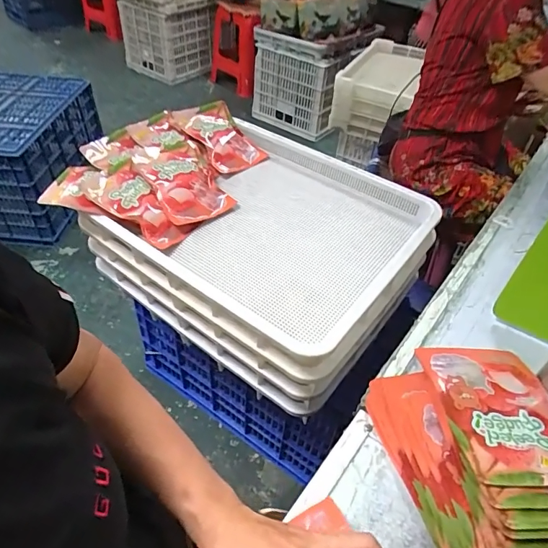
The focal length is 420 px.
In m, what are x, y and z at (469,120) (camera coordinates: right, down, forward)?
(0.495, -0.388, 1.073)

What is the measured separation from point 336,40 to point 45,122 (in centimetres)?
125.4

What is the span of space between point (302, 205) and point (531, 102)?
0.76 metres

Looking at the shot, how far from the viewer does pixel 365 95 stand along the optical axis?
1404 millimetres

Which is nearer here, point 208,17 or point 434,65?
point 434,65

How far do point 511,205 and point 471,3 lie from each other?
1.458 feet

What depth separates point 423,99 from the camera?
1071 millimetres

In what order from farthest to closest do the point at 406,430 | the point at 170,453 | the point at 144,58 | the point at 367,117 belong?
1. the point at 144,58
2. the point at 367,117
3. the point at 406,430
4. the point at 170,453

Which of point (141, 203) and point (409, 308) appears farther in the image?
point (409, 308)

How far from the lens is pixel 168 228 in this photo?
0.83 meters

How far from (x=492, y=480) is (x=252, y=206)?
64.6 centimetres

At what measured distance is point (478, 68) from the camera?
0.95 m

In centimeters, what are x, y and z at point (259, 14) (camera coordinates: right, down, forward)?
(-7.0, -123.3, 201.7)

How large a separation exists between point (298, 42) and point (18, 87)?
1.18 metres

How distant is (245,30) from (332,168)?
1620mm

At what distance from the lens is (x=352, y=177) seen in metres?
0.97

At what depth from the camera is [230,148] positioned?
1019mm

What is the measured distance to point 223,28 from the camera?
2.35 meters

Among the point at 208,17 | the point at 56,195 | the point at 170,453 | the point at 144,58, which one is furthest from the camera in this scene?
the point at 144,58

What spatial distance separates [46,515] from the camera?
241mm

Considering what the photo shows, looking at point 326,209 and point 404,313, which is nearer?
point 326,209

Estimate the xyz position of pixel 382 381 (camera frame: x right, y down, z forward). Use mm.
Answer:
(153, 151, 596)

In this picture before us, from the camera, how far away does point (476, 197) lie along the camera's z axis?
1.05 m
